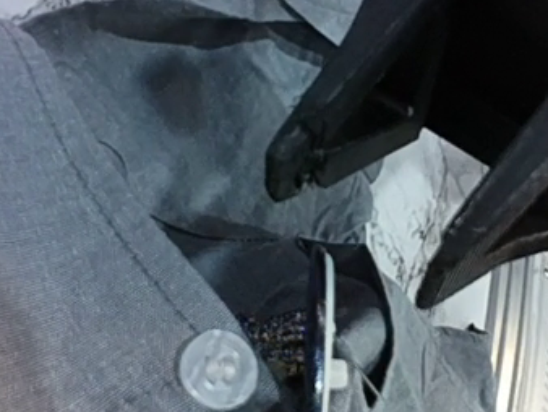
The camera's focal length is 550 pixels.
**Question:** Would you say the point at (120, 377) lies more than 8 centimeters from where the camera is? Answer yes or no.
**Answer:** yes

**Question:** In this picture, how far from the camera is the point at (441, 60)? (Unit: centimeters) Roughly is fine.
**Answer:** 15 centimeters

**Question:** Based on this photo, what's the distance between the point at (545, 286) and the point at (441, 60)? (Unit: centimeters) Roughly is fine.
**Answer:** 40 centimeters

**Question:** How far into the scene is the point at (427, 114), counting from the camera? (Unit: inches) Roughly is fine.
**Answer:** 6 inches

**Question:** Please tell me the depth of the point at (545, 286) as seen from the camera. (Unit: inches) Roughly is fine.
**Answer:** 18 inches

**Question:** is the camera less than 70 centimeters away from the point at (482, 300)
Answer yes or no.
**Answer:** yes

